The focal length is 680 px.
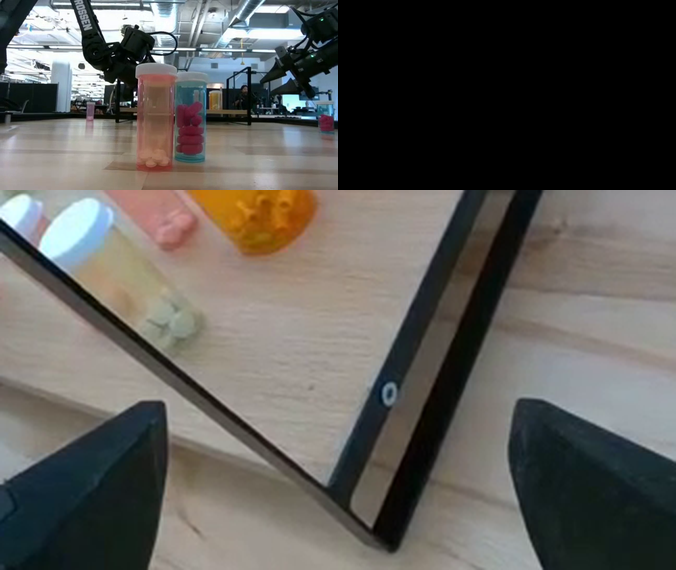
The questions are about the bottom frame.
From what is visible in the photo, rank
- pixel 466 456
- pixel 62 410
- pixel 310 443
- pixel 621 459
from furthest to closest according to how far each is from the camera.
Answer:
pixel 62 410 > pixel 466 456 > pixel 310 443 > pixel 621 459

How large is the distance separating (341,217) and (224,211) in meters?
0.039

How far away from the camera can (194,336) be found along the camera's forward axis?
0.724ft

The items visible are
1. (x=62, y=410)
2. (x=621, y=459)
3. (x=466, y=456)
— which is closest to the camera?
(x=621, y=459)

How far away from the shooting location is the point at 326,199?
0.235 m

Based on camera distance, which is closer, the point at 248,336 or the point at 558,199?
the point at 248,336

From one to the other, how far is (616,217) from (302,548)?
0.160 metres

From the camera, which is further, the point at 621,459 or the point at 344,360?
the point at 344,360

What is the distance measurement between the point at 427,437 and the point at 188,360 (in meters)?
0.082

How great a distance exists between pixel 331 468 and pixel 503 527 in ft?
0.236

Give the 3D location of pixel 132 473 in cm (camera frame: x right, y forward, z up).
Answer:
(-2.7, 8.8, -1.2)

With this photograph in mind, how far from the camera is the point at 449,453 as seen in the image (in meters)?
0.234

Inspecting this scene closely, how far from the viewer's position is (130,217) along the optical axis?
10.06 inches

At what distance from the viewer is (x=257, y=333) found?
20.9 centimetres

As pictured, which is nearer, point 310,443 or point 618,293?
point 310,443

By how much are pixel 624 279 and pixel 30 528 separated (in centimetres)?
21.7

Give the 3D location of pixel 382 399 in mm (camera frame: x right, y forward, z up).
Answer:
(10, 171, -5)

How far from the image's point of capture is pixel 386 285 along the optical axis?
19.7 cm

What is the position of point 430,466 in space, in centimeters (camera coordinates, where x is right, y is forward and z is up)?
(2.9, 23.1, -2.7)

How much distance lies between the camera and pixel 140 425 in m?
0.096

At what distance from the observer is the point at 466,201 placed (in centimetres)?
20.8

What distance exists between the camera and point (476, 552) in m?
0.213

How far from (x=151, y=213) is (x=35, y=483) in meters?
0.194
